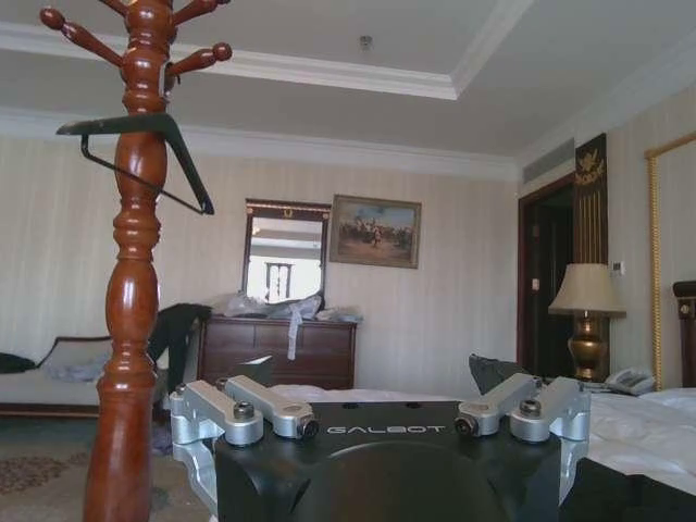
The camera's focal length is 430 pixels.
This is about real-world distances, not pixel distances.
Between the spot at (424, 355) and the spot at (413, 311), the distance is 0.40 m.
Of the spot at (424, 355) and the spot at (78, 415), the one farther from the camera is the spot at (424, 355).
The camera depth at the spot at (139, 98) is 0.72 m.
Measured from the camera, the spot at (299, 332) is 3.25 m away.
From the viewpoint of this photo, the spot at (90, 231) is 3.58 m away.
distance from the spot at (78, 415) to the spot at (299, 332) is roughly 1.54 m
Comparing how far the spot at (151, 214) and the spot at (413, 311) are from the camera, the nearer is the spot at (151, 214).
